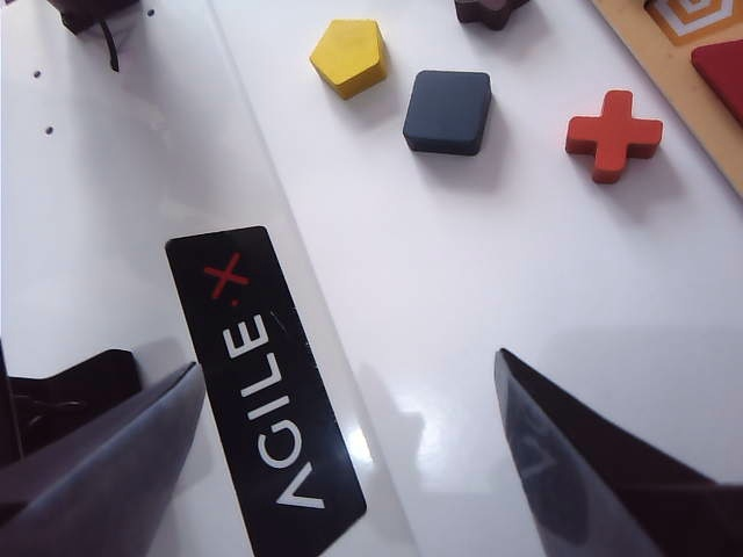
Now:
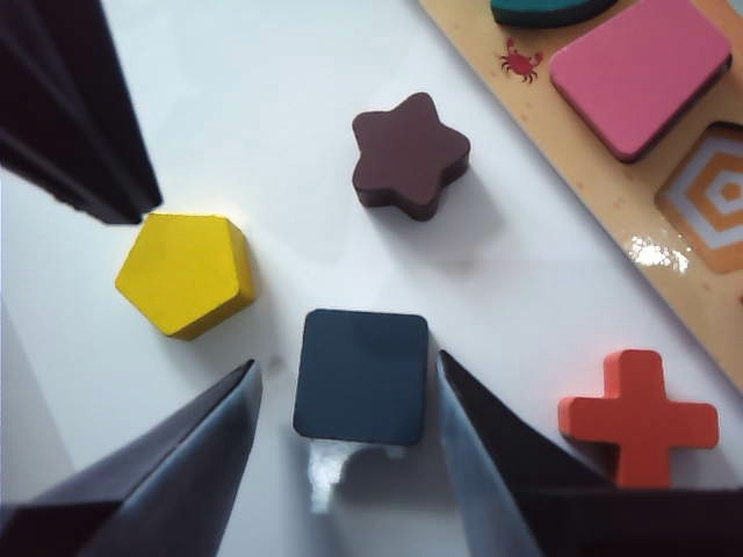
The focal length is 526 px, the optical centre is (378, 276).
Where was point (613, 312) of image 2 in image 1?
[612, 81]
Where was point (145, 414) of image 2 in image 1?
[316, 141]
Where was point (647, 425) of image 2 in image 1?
[616, 130]
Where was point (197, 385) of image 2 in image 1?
[348, 126]
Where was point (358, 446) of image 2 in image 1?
[440, 157]
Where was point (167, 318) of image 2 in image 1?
[335, 75]
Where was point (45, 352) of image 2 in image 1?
[262, 107]
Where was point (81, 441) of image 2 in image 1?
[279, 155]
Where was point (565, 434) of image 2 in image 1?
[567, 143]
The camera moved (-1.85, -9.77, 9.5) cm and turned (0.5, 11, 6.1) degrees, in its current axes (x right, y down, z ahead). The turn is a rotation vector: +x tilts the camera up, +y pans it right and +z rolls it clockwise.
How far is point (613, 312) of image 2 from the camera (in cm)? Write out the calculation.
Match in image 1: (612, 81)
Lens distortion: small
With the camera's turn undone = (612, 81) rotated by (-0.5, -11, -6.1) degrees = (479, 80)
Disparity in y = 80 - 312 = -232 px
Pixels from centre = 80 - 276 = -196 px
Depth = (focal length * move down - pixels from centre * move ahead) / disparity = (526 * (-9.77) - (-196) * 9.5) / (-232) = (-5139.02 - (-1862)) / (-232) = -3277.02 / (-232) = 14.1 cm
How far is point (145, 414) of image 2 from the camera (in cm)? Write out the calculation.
Match in image 1: (316, 141)
Lens distortion: small
With the camera's turn undone = (316, 141) rotated by (-0.5, -11, -6.1) degrees = (196, 153)
Disparity in y = 153 - 414 = -261 px
Pixels from centre = 153 - 276 = -123 px
Depth = (focal length * move down - pixels from centre * move ahead) / disparity = (526 * (-9.77) - (-123) * 9.5) / (-261) = (-5139.02 - (-1168.5)) / (-261) = -3970.52 / (-261) = 15.2 cm
